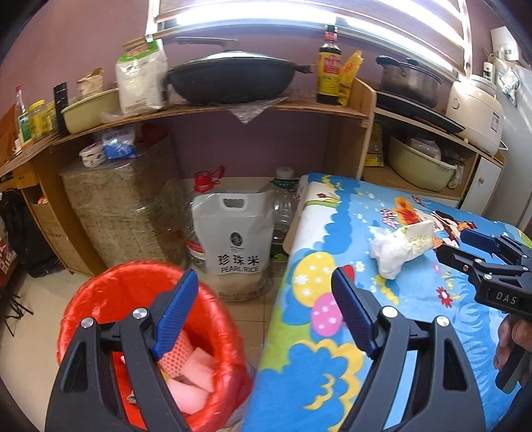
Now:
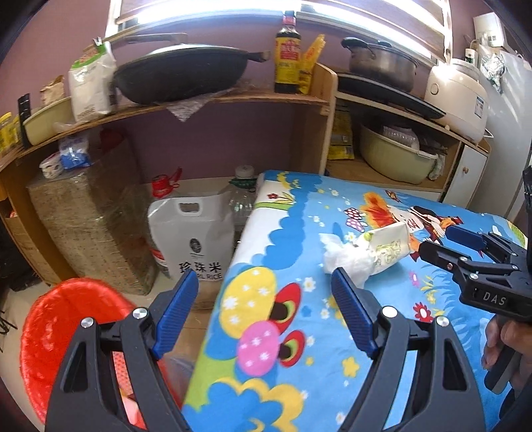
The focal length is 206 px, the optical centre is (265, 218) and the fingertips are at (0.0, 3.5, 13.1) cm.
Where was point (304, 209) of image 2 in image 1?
[348, 207]
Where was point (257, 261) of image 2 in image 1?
[318, 247]
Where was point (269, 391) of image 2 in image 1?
[338, 348]
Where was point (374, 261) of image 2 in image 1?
[408, 249]
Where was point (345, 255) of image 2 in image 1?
[389, 242]
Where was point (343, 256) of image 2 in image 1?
[387, 243]
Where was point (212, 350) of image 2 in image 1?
[288, 318]
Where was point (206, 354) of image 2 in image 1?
[283, 322]
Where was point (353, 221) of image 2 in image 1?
[388, 220]
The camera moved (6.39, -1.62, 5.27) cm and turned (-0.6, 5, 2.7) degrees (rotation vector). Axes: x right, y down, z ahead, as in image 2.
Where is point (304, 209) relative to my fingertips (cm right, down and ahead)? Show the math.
Same point in image 1: (348, 207)
Lens distortion: too large to triangulate
Estimated depth ≈ 33.5 cm
Right of the camera ≈ 6.5 cm
Down from the camera ≈ -1.6 cm
Offset = (right, down, depth) − fingertips = (6.5, -1.6, 33.5) − (0.0, 3.5, 13.1) = (6.5, -5.1, 20.4) cm
Between the fingers? no
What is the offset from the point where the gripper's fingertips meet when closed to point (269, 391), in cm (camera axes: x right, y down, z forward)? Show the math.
Same point in image 1: (338, 348)
Lens distortion: too large to triangulate
Estimated depth ≈ 13.0 cm
Right of the camera ≈ 0.4 cm
Down from the camera ≈ 14.9 cm
Offset = (right, down, depth) − fingertips = (0.4, 14.9, 13.0) − (0.0, 3.5, 13.1) = (0.4, 11.4, -0.1) cm
Between the fingers? no
